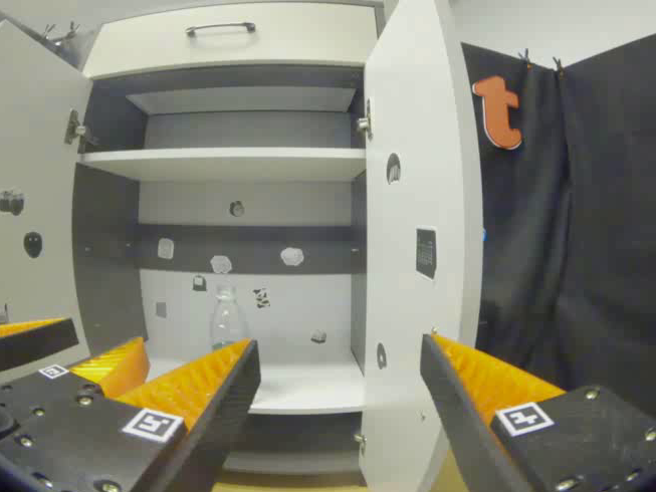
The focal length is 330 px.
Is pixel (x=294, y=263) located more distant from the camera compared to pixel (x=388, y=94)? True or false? true
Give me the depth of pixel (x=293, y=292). around 741 mm
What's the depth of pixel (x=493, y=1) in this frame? around 1204 mm
